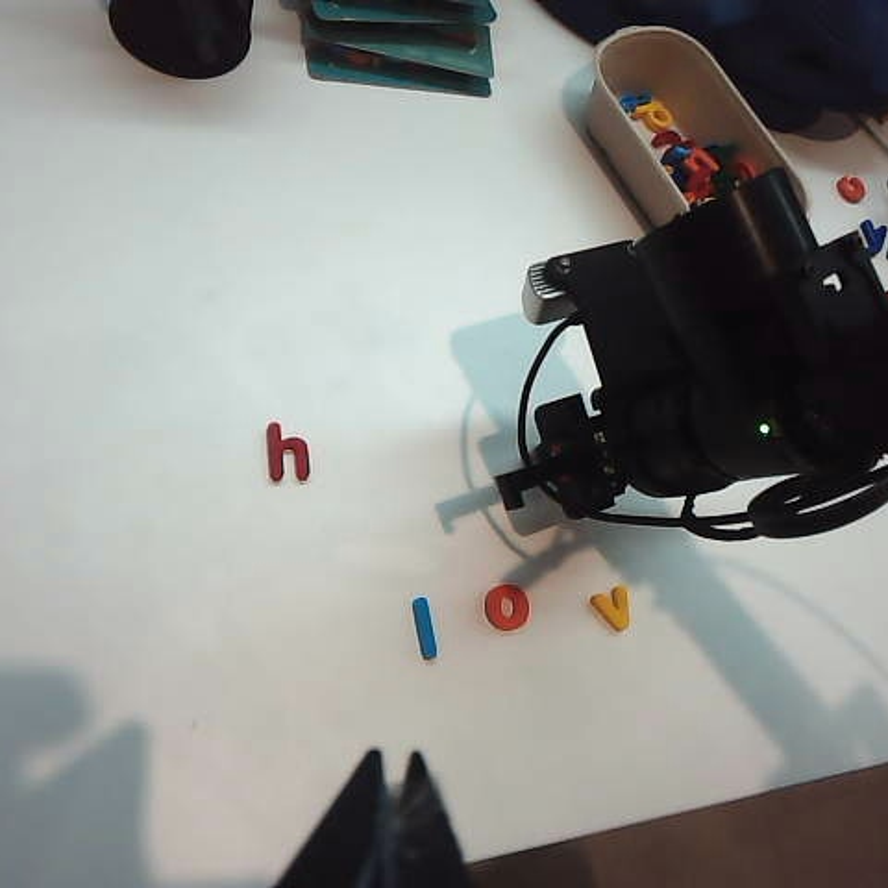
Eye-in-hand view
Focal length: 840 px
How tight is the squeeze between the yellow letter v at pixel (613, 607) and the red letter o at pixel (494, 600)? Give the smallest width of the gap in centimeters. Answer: 4.0 centimeters.
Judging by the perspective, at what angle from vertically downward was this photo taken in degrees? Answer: 28 degrees.
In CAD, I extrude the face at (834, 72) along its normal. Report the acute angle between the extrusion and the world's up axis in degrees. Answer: 77 degrees.
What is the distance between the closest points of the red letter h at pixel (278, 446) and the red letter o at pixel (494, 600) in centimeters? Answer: 11.6 centimeters.
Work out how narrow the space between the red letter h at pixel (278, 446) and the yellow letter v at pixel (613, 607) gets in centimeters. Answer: 17.4 centimeters.
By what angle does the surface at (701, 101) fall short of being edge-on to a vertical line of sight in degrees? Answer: 14 degrees.
